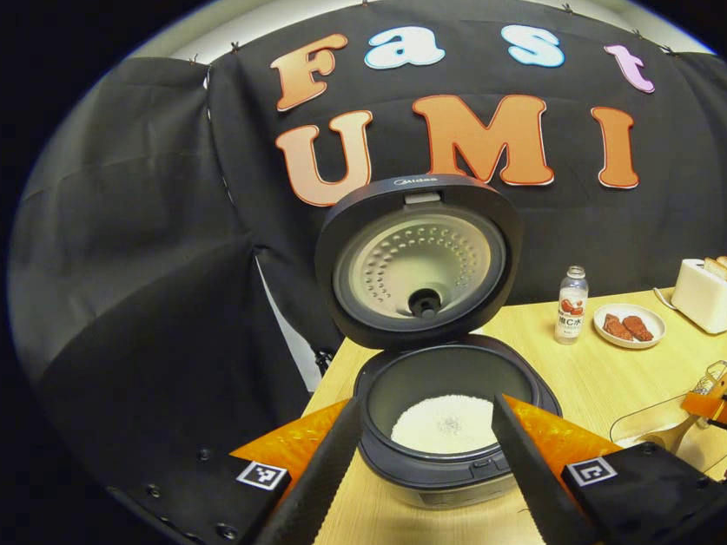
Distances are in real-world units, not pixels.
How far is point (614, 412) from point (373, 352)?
56.4 cm

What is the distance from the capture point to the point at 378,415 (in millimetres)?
310

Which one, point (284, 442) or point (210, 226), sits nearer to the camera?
point (284, 442)

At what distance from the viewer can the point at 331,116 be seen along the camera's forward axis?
69.3 cm

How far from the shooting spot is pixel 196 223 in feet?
2.414

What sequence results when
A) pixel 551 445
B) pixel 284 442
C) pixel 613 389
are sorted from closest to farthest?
pixel 551 445, pixel 284 442, pixel 613 389

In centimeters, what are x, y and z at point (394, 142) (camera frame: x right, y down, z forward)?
(6.7, -39.7, 66.9)

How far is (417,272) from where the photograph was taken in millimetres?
323

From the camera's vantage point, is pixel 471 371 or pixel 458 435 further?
pixel 471 371

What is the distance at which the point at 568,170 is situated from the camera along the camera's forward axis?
1.736ft

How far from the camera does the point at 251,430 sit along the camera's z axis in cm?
79.8

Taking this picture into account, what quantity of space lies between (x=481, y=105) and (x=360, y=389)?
2.477 feet

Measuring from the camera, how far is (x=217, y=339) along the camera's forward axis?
2.511 feet

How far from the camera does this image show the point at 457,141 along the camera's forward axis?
0.605m

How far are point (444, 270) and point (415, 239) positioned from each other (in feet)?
0.214

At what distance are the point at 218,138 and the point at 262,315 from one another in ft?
2.557

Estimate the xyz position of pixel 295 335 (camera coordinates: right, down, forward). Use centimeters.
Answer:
(-29.6, 29.6, 113.1)

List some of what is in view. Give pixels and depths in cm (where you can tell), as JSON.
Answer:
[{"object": "small bottle", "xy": [571, 305], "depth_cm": 44.3}, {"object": "rice cooker", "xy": [454, 444], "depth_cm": 29.5}, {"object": "clear tray", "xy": [649, 418]}, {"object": "white toaster", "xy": [708, 293]}, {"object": "wooden table", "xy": [600, 378], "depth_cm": 34.6}]
